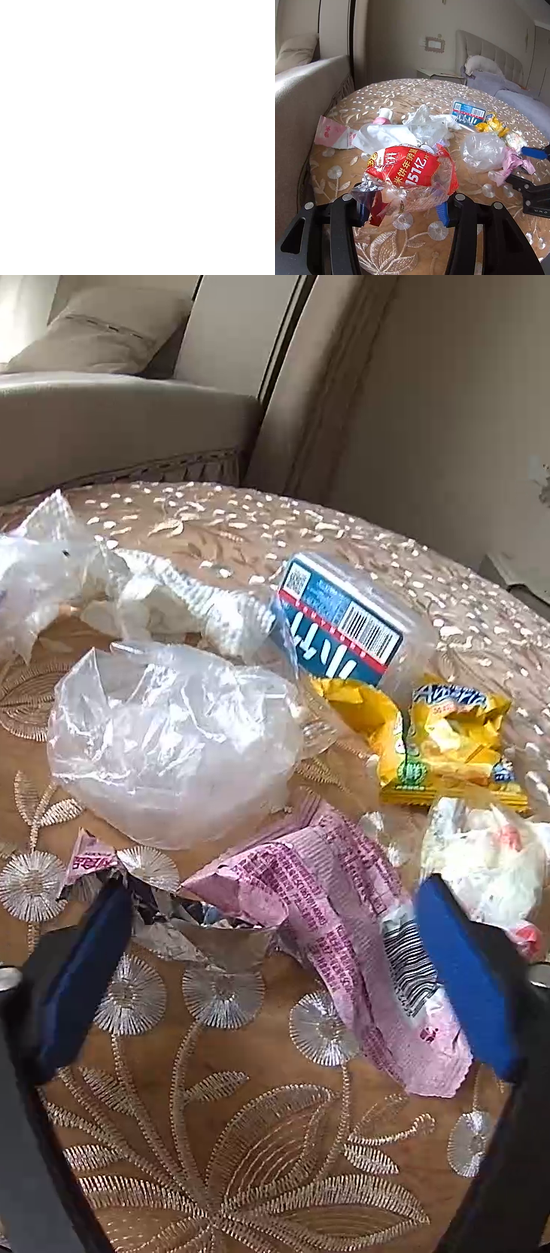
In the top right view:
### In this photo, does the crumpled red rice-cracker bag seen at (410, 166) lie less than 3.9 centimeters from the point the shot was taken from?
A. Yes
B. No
B

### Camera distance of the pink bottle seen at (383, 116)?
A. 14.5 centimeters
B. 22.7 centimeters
B

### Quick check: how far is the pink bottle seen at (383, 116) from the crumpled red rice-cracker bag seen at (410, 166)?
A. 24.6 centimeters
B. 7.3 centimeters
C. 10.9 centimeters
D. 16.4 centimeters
D

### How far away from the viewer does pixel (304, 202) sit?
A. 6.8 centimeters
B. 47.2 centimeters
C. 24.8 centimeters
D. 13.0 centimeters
D

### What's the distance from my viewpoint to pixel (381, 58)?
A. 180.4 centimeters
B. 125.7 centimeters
B

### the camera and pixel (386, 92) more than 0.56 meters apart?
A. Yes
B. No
B

